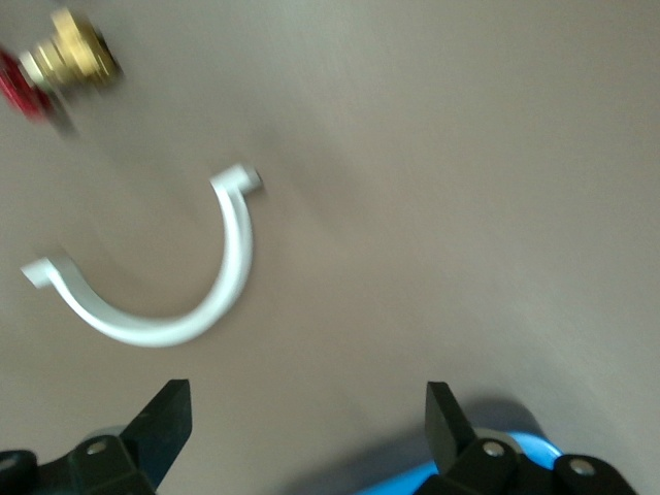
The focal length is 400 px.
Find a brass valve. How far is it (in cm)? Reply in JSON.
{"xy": [76, 57], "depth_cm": 27.3}
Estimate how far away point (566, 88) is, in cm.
25.8
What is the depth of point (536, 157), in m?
0.267
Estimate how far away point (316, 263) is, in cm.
30.0
